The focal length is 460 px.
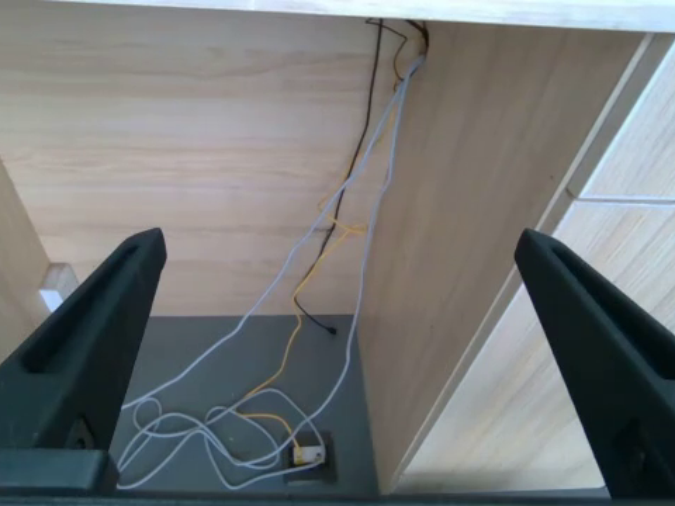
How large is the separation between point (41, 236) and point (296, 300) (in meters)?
0.580

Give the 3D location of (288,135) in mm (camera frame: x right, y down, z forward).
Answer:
(-89, -208, 853)

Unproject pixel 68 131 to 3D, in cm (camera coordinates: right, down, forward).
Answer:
(-47.2, -21.2, 81.1)

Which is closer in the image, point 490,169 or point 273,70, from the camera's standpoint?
point 490,169

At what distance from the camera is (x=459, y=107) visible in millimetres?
598

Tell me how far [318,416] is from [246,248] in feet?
1.335

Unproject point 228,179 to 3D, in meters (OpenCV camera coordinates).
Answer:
(-0.211, -0.140, 0.909)

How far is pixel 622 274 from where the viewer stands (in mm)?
435

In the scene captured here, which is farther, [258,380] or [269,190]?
[258,380]

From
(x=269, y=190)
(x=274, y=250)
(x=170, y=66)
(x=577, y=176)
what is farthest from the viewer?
(x=274, y=250)

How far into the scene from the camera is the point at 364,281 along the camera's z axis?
111.3 cm

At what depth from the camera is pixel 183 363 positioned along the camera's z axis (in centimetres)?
109.7

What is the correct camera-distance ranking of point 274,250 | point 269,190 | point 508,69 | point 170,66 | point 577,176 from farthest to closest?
1. point 274,250
2. point 269,190
3. point 170,66
4. point 508,69
5. point 577,176

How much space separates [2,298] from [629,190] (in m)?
0.950

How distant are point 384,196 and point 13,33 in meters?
0.662

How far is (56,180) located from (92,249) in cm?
18.5

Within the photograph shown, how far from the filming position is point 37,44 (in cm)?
70.8

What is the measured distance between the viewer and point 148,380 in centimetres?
106.1

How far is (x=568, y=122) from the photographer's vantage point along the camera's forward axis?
39.4 cm

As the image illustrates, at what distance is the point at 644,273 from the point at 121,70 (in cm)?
75.5

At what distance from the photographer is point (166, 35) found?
717 mm

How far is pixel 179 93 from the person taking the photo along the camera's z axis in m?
0.782

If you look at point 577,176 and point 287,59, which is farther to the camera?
point 287,59
